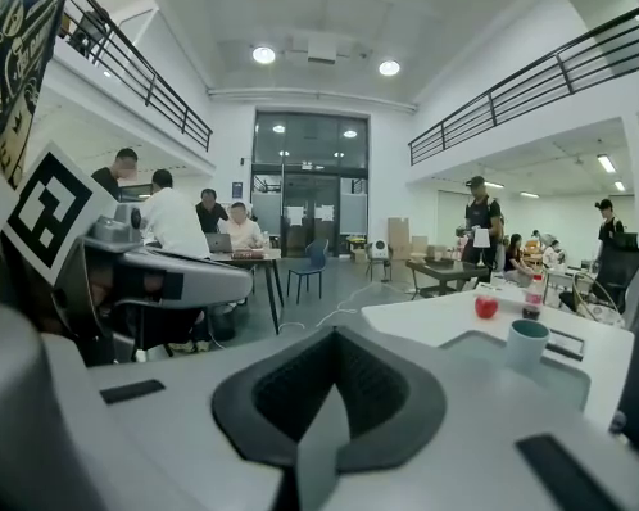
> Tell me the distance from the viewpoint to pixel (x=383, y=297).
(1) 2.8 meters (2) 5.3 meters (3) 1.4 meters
(1)
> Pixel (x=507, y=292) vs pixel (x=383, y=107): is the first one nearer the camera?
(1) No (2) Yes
(2)
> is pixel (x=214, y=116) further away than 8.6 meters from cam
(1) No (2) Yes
(1)
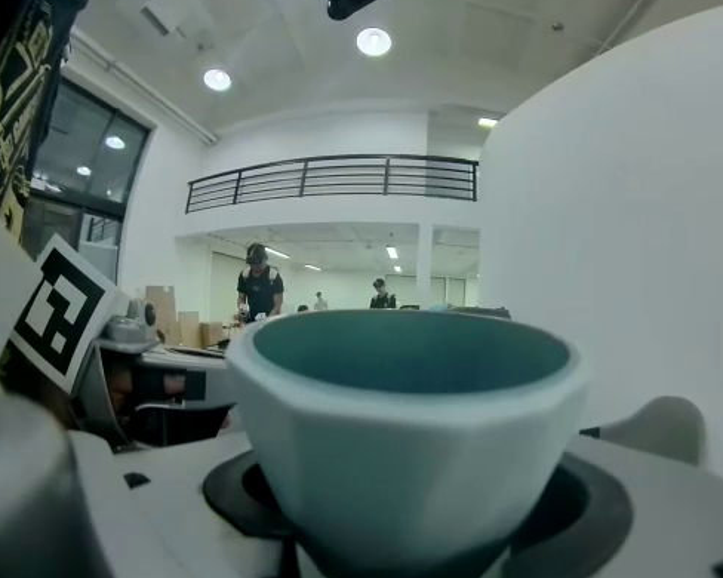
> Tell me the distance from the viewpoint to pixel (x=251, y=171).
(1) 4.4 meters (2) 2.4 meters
(1)
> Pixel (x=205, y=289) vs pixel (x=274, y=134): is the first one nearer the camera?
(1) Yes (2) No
(2)
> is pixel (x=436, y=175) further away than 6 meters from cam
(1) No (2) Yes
(1)
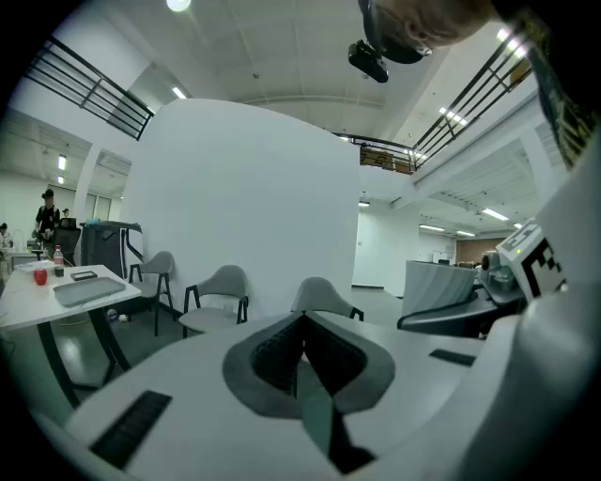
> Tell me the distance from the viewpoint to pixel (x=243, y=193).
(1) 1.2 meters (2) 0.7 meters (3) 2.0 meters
(1)
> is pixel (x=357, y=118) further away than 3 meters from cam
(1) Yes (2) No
(1)
